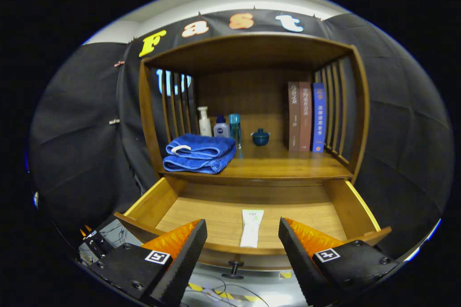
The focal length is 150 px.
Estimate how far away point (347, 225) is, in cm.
25.2
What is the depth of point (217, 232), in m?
0.311
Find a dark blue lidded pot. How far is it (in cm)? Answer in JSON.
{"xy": [260, 137], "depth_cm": 56.0}
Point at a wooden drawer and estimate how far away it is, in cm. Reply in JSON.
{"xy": [356, 205], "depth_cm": 23.8}
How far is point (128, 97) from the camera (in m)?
0.842
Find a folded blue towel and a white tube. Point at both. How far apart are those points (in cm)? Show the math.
Folded blue towel: at (199, 153), depth ≈ 39.8 cm
White tube: at (252, 228), depth ≈ 30.8 cm
Difference in the image plane ≈ 24.7 cm
Depth difference = 39.8 − 30.8 = 9.0 cm
Distance = √(difference in the image plane² + depth difference²) = √(24.7² + 9.0²) = 26.3 cm
